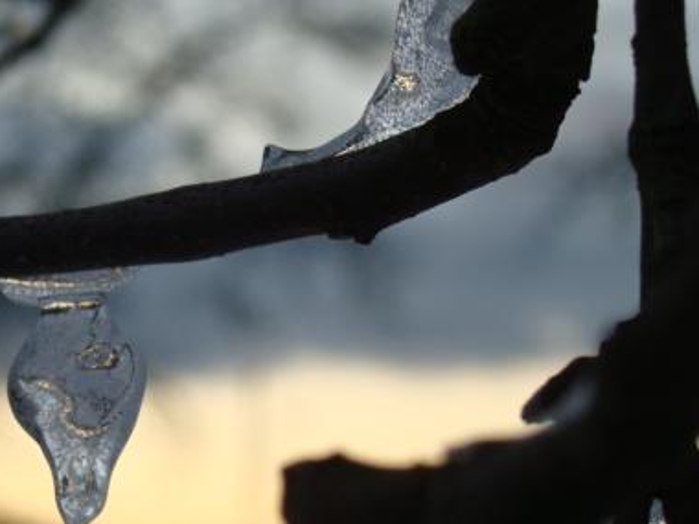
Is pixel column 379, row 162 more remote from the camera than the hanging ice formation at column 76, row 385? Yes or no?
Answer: No
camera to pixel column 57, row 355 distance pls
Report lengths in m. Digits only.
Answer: 0.237
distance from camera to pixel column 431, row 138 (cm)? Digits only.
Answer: 16.2
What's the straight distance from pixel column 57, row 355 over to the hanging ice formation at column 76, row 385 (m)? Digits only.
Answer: 0.004
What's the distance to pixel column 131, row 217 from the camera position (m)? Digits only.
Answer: 0.173
